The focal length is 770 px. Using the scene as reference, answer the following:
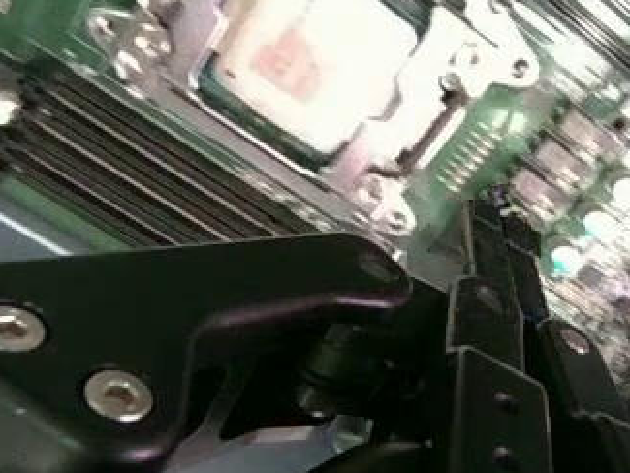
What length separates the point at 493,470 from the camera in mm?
79

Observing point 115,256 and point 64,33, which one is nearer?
point 115,256

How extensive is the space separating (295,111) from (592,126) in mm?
79

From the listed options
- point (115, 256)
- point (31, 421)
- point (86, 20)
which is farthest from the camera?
point (86, 20)

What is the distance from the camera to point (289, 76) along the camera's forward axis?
0.205m

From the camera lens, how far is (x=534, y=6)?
19.4 cm

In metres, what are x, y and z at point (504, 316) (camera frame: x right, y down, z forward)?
(0.030, 0.013, 0.119)

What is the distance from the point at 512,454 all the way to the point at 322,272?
3.8 centimetres

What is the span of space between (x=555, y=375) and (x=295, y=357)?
39 mm

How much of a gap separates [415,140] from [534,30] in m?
0.042

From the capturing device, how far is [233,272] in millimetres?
100

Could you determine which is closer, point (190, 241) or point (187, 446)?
point (187, 446)

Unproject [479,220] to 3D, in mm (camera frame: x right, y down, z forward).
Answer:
(34, -3, 155)

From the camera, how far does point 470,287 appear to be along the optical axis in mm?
123

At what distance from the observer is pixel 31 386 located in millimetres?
72

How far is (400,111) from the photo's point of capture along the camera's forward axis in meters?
0.206

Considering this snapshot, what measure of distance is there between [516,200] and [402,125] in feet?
0.131

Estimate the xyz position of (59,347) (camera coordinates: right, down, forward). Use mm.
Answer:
(-24, 11, 77)

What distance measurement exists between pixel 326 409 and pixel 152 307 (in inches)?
1.35

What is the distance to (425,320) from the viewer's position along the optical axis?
0.117 meters

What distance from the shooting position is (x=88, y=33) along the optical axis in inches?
8.51

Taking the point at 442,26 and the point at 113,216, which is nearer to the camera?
the point at 442,26

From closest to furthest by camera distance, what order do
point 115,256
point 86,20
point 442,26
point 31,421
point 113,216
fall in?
point 31,421 < point 115,256 < point 442,26 < point 86,20 < point 113,216
